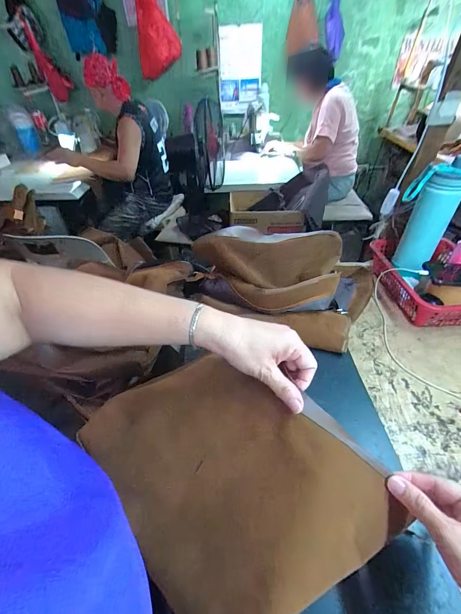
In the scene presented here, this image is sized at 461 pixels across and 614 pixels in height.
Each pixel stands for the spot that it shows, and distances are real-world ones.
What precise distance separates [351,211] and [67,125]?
6.681 ft

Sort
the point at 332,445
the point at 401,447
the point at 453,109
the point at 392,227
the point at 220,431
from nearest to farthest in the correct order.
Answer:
the point at 332,445
the point at 220,431
the point at 401,447
the point at 453,109
the point at 392,227

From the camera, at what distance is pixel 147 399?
0.382m

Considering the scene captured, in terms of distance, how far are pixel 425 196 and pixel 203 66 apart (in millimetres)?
2441

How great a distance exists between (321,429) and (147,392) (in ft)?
0.773

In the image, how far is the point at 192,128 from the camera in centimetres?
152.2

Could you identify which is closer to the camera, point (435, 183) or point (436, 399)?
point (436, 399)

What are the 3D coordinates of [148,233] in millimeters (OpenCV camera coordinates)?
(-590, -519, 2168)

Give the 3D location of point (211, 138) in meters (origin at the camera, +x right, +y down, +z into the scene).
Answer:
(-0.092, -0.816, 1.522)

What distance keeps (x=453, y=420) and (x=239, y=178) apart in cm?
165.0

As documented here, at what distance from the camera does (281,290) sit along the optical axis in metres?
0.549

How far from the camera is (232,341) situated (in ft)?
0.970

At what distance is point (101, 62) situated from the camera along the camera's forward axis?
1.863 meters

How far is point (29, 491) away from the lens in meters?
0.179

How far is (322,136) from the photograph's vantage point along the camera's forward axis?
5.986ft

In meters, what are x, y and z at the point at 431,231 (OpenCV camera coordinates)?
(0.441, -0.160, 0.669)

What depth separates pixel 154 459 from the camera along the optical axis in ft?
1.037

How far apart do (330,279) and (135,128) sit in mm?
1767

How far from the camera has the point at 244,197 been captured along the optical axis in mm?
1694

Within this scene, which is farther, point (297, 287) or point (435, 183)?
point (435, 183)

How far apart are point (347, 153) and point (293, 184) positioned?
0.634m

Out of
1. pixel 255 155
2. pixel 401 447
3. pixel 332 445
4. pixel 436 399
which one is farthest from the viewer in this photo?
pixel 255 155

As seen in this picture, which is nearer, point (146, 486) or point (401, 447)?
point (146, 486)
